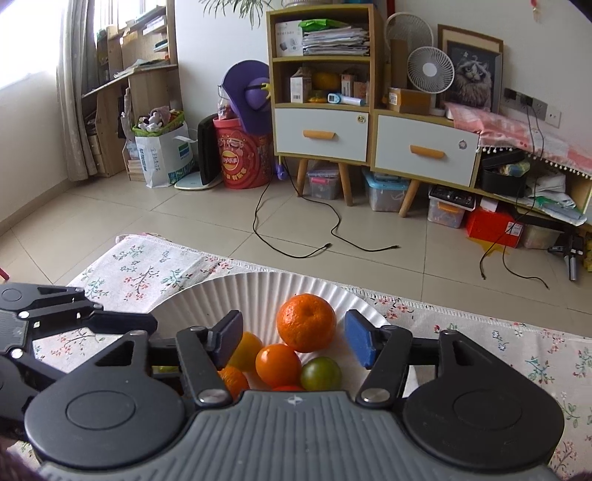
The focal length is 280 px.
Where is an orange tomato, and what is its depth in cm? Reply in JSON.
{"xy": [278, 366], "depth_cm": 16.4}
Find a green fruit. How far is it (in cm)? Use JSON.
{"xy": [321, 373], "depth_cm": 15.8}
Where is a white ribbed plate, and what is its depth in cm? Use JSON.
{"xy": [258, 294], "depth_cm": 22.5}
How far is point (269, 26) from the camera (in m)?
0.74
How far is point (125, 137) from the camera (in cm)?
133.4
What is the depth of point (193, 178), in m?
1.37
